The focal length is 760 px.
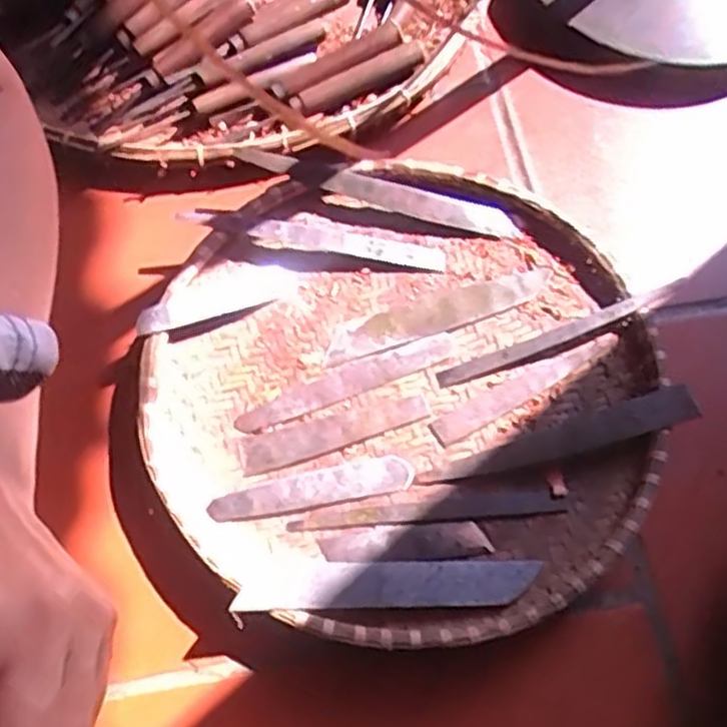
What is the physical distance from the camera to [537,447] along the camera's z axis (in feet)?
1.648

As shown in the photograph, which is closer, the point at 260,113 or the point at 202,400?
the point at 202,400

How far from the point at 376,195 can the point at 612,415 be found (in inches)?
8.97

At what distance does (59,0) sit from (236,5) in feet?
0.479

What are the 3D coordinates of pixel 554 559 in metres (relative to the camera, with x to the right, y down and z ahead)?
(0.120, 0.124, 0.480)

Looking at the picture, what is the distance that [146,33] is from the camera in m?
0.583

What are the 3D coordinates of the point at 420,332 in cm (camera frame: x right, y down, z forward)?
(4.0, -2.1, 53.2)

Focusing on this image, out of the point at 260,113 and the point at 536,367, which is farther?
the point at 260,113

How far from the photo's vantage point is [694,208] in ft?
2.847

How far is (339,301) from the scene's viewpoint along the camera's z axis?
545 millimetres

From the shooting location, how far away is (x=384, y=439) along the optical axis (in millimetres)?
507

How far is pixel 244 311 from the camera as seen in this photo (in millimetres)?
531

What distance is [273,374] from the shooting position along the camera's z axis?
1.717 ft

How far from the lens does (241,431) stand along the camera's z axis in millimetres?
507

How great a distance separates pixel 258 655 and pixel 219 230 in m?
0.282

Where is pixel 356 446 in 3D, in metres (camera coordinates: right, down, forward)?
(-0.004, 0.055, 0.503)

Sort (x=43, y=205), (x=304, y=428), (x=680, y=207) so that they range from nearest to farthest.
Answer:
(x=43, y=205), (x=304, y=428), (x=680, y=207)

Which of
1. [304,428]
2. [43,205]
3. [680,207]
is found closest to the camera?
[43,205]

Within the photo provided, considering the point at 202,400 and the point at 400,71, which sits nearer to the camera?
the point at 202,400

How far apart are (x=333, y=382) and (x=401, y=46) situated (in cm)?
26.9

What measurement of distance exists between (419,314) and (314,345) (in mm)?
77

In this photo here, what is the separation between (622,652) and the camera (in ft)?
1.486

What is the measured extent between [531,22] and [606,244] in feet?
0.695
